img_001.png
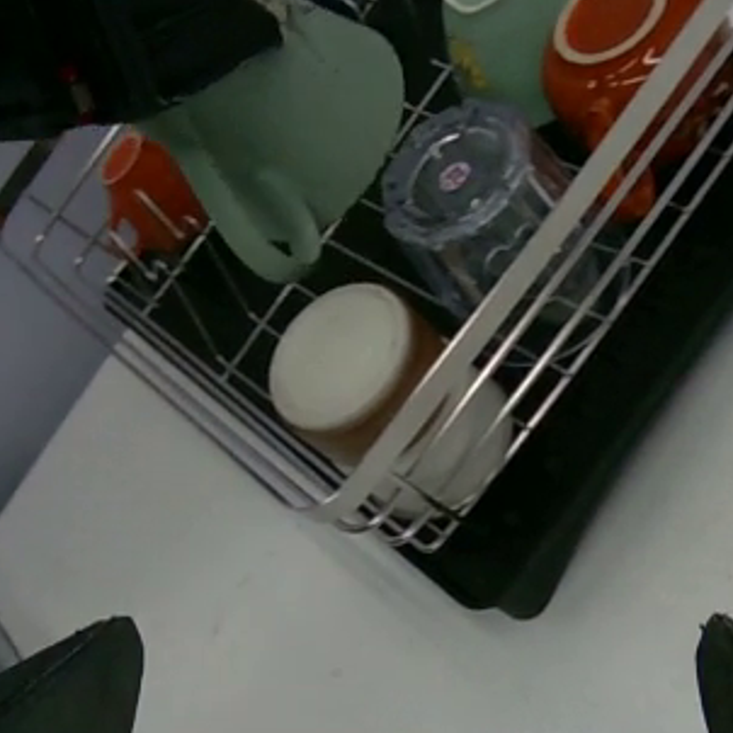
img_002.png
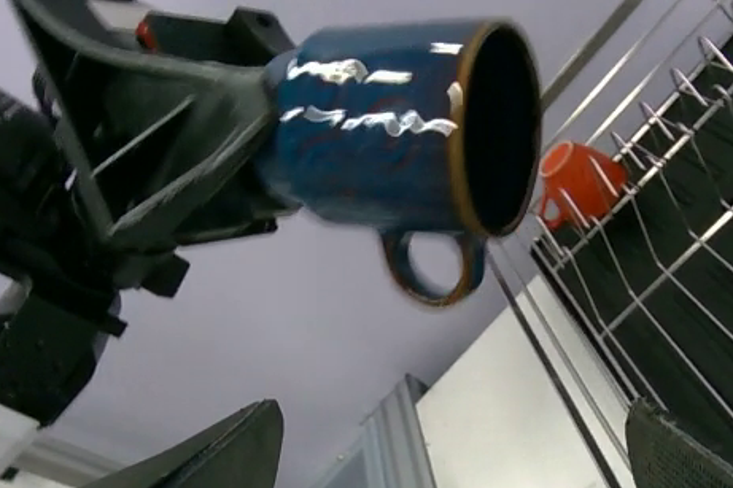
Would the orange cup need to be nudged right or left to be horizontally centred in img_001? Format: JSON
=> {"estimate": "right"}
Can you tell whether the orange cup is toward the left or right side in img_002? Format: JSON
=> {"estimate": "right"}
